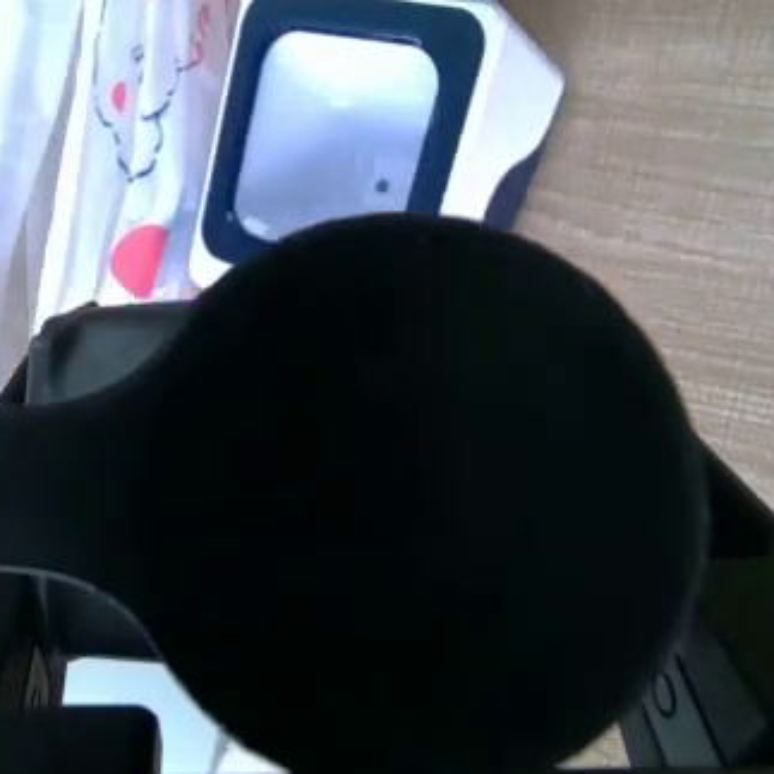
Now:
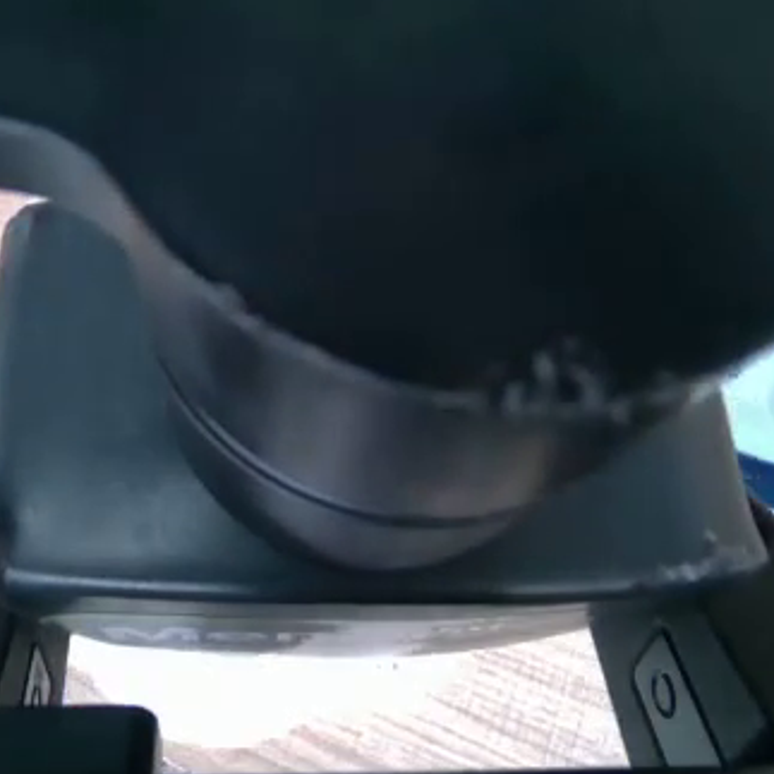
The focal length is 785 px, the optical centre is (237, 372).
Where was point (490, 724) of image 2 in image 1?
hidden
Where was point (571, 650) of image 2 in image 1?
hidden
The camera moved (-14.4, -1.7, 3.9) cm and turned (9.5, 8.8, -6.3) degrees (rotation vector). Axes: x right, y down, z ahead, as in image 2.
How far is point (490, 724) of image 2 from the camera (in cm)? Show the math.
Same point in image 1: hidden, so can't triangulate
Estimated depth ~ 26.0 cm
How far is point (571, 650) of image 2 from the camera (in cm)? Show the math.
Same point in image 1: hidden, so can't triangulate
Estimated depth ~ 25.0 cm
